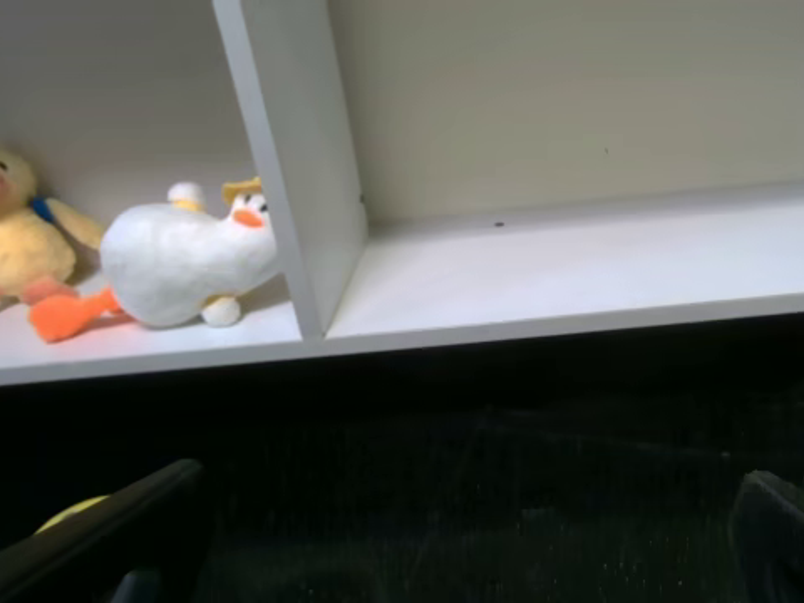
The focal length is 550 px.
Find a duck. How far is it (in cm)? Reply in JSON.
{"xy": [183, 258], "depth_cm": 31.7}
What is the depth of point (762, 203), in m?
0.43
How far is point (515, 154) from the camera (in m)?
0.45
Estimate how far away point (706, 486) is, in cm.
29.9
